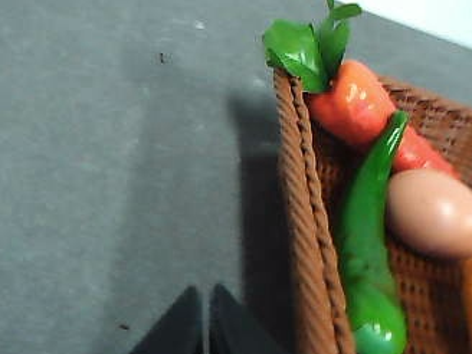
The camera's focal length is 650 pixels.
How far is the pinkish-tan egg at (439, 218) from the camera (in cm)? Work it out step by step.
Physical size ≈ 4.6 cm
Edges: (439, 171), (439, 256)
Apparent size = 256 - 171 = 85 px
Depth = focal length * physical size / apparent size = 650 * 4.6 / 85 = 35.2 cm
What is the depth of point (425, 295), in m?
0.338
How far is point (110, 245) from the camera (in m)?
0.302
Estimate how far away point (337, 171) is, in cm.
41.0
